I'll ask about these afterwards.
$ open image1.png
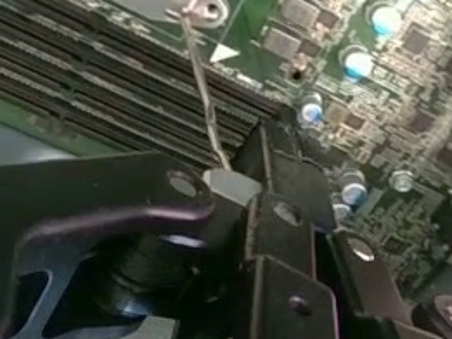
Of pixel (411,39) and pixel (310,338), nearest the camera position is pixel (310,338).
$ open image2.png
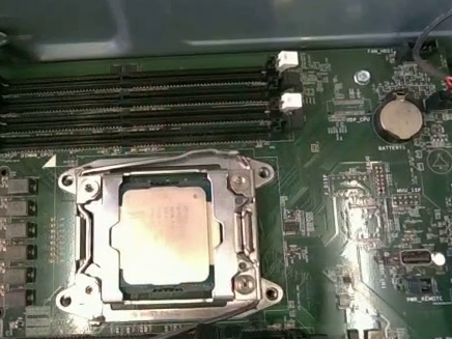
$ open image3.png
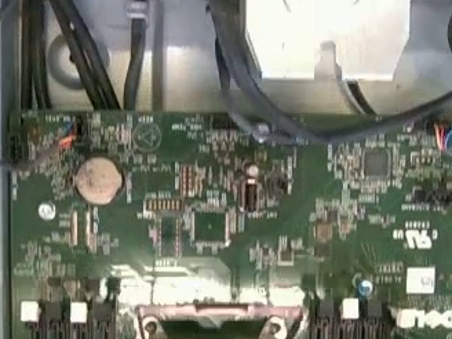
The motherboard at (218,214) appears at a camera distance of 25 cm.
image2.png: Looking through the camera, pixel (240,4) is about 18 cm away.
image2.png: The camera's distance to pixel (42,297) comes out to 18 cm.
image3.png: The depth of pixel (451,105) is 24 cm.
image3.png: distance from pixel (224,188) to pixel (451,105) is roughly 10 cm
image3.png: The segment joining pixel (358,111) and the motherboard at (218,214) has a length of 8 cm.
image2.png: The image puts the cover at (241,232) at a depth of 19 cm.
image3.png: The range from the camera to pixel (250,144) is 24 cm.
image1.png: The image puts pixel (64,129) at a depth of 22 cm.
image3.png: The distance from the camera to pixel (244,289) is 25 cm.
